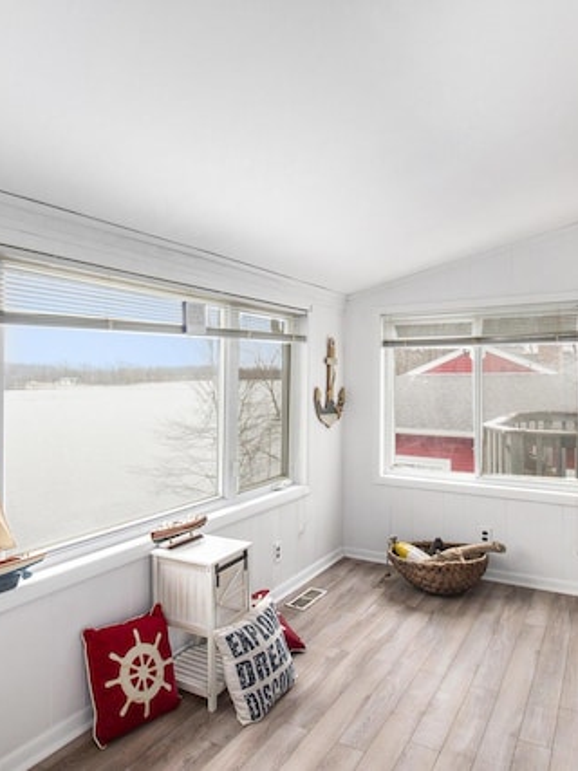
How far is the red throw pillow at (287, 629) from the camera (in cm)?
311.9
